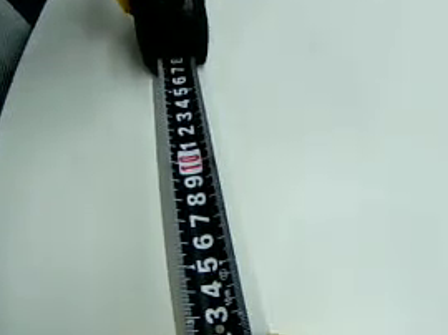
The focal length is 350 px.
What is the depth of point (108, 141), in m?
0.186
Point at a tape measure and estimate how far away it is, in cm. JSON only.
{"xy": [204, 282], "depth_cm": 13.2}
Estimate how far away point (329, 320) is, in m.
0.130
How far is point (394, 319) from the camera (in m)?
0.128
